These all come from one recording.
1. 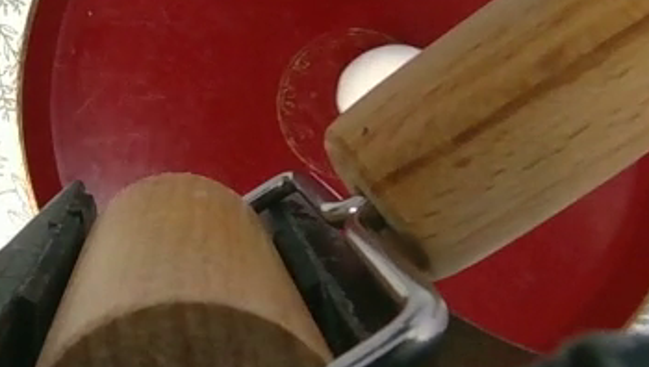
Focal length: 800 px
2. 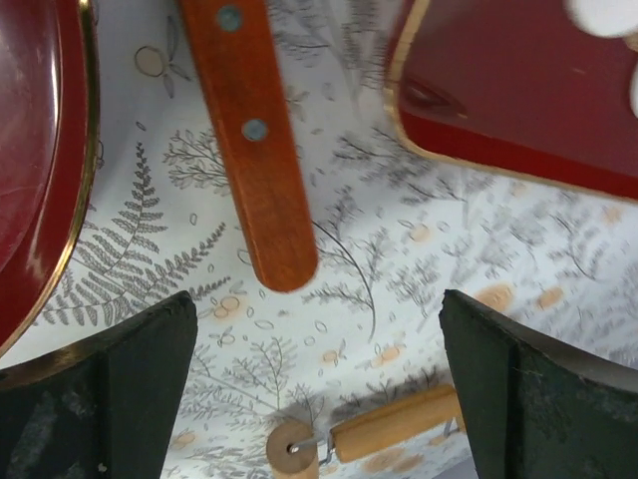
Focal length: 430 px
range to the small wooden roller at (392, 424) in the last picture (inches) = 10.9
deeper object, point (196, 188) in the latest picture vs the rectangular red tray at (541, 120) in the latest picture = rectangular red tray at (541, 120) in the latest picture
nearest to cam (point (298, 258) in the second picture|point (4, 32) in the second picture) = point (4, 32) in the second picture
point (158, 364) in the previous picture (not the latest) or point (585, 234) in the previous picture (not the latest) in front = point (158, 364) in the previous picture (not the latest)
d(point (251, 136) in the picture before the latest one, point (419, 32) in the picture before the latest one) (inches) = 3.6
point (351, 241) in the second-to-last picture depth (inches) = 4.6
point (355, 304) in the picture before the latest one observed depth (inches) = 3.6
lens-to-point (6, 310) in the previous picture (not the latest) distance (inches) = 3.3
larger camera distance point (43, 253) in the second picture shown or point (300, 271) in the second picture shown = point (300, 271) in the second picture shown
